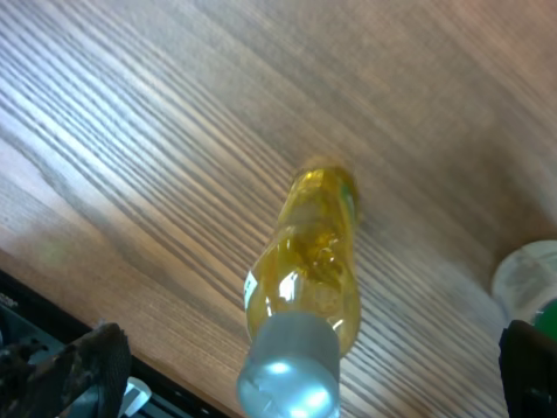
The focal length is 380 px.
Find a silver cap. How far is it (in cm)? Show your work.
Position in the image: (287, 380)
Opposite edges: (244, 366), (338, 366)
Size in pixels = 338 - 244 = 94 px
Physical size: about 2.8 cm
Depth = focal length * physical size / size in pixels = 380 * 2.8 / 94 = 11.3 cm
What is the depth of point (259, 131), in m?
0.247
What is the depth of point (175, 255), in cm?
28.9
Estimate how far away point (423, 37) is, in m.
0.218
